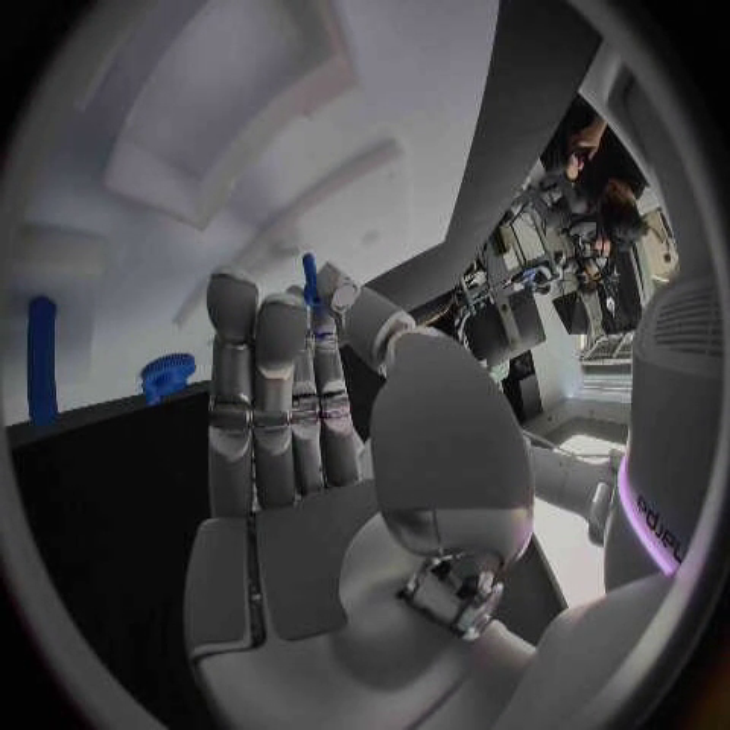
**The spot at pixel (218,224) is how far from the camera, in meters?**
Depth: 0.073 m.

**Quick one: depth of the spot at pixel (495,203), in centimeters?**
Close to 17.6 cm.

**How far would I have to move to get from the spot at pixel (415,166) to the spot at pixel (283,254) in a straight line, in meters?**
About 0.092 m apart.

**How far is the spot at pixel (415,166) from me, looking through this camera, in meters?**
0.094 m.

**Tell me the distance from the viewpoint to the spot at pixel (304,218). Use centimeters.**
Looks like 10.0 cm.

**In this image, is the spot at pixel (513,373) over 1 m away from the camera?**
yes

